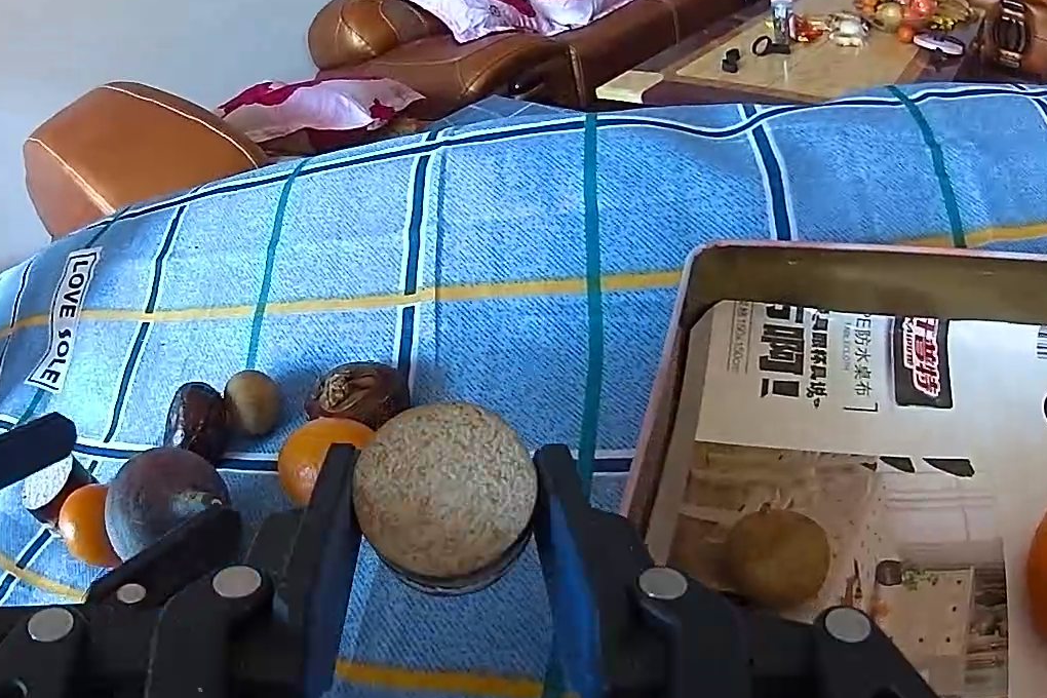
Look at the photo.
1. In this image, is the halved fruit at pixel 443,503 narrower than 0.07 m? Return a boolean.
true
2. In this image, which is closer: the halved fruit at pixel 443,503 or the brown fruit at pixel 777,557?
the halved fruit
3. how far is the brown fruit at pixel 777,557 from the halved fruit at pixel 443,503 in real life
9.1 cm
